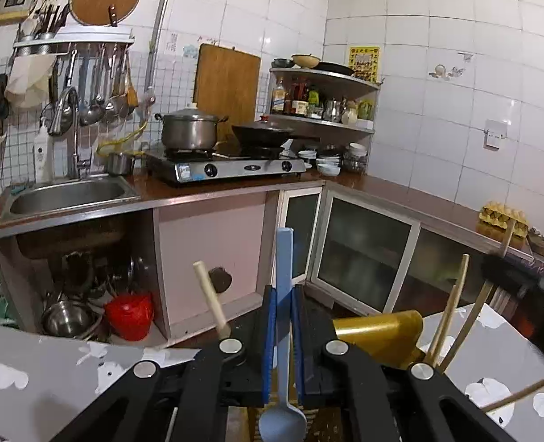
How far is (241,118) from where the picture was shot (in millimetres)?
1590

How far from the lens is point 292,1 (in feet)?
5.00

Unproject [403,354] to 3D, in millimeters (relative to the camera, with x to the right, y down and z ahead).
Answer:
(97, 99, 170)

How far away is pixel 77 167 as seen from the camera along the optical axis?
38.08 inches

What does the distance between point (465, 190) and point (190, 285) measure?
1.61 meters

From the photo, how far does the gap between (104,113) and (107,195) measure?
0.45 metres

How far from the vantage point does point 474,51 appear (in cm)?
110.5

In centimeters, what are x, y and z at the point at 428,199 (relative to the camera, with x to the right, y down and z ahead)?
(88.3, -12.8, 138.3)

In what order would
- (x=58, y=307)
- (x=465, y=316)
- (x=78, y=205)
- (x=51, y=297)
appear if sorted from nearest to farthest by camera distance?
(x=465, y=316), (x=78, y=205), (x=58, y=307), (x=51, y=297)

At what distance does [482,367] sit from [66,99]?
1435 millimetres

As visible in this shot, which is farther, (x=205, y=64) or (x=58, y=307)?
(x=205, y=64)

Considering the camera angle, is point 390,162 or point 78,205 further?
point 390,162

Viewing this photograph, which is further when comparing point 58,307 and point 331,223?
point 331,223

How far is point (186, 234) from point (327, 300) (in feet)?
3.16

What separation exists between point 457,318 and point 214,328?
1086 mm

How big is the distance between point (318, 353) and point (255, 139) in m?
1.29

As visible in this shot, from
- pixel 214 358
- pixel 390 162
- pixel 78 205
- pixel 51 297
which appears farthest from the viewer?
pixel 390 162

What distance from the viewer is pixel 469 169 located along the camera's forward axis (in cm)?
132.7

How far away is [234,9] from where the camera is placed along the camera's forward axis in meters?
1.29

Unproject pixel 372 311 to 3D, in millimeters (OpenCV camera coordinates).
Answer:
(532, 483, 1350)

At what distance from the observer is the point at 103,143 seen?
1.05m

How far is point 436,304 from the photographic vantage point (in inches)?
44.00

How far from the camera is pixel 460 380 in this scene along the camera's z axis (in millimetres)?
266
